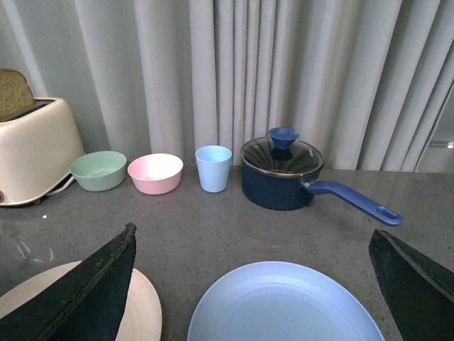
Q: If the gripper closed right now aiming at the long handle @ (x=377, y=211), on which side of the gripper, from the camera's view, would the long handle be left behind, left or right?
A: Right.
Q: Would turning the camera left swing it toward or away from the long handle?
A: Away from.
